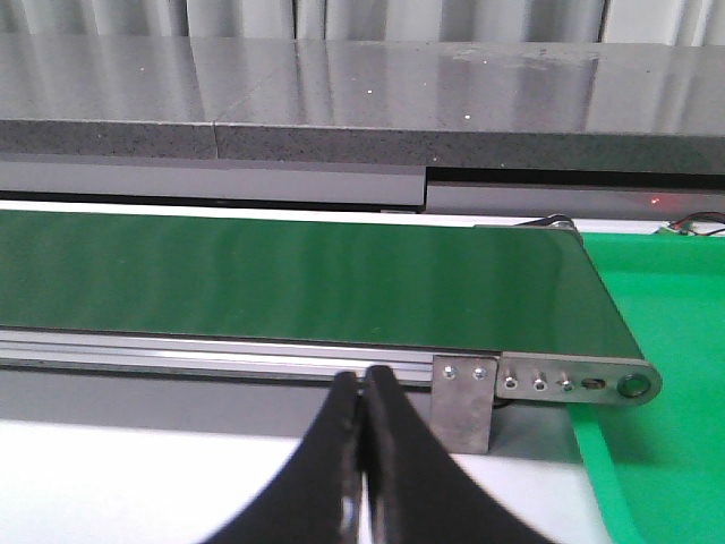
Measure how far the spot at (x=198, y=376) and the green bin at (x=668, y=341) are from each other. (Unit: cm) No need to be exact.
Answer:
33 cm
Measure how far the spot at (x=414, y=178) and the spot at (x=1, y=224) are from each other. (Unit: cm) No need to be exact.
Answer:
37 cm
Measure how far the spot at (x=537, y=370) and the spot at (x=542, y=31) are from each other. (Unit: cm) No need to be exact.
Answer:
92 cm
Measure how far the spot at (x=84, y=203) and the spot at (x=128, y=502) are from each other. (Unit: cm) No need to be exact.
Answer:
43 cm
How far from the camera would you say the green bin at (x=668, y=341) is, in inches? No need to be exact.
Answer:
16 in
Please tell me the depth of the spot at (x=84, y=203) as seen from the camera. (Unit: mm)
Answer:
633 mm
